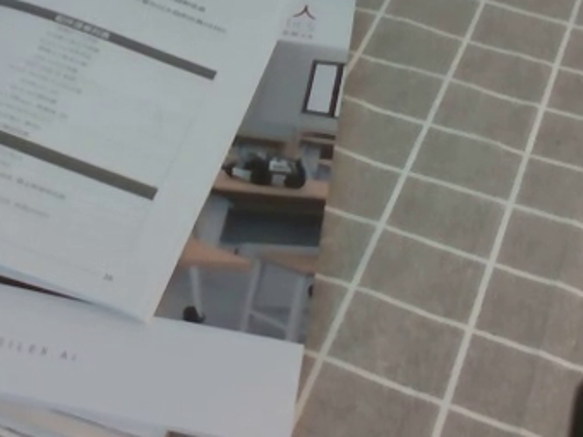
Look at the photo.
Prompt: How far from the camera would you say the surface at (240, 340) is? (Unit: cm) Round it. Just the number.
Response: 40

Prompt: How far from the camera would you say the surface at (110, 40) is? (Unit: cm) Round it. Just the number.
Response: 49

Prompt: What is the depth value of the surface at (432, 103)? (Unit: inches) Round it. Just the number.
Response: 21

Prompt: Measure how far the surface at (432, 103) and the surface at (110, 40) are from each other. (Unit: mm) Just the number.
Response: 167

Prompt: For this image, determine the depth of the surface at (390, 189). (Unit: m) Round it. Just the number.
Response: 0.49

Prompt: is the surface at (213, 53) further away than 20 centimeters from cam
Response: Yes.

